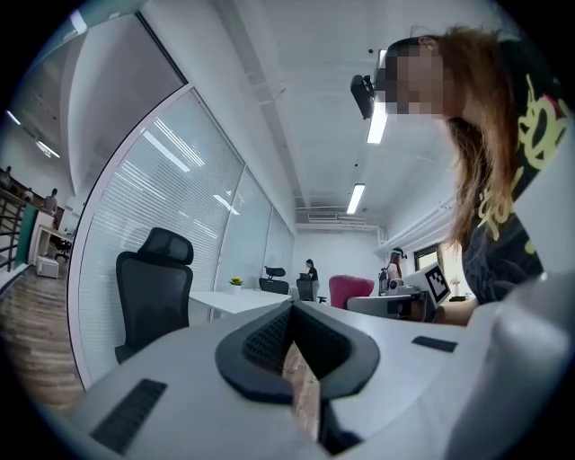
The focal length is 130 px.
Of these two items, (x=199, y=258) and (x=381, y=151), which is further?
(x=381, y=151)

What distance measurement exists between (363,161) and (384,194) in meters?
1.391

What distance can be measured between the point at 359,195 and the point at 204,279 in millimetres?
3111

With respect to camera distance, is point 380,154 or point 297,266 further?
point 297,266

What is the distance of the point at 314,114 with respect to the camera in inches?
72.51

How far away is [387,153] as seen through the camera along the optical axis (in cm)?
216.1

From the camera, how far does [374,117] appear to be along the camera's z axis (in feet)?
3.891

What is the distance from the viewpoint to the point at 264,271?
2.350 m

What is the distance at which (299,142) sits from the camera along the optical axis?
2.404 m

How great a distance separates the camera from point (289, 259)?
4054 millimetres

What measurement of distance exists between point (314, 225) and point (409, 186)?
295.6 cm

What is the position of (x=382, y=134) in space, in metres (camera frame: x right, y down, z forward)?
(1.238, -1.294, 1.358)

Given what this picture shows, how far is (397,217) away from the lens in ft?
10.976

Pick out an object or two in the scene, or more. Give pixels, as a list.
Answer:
- chair [152,292]

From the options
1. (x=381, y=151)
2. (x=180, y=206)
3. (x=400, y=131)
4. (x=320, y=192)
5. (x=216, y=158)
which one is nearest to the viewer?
(x=180, y=206)

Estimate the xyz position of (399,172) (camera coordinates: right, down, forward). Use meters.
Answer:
(2.554, -1.380, 2.477)

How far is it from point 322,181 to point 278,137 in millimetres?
1552

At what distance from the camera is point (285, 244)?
11.786ft
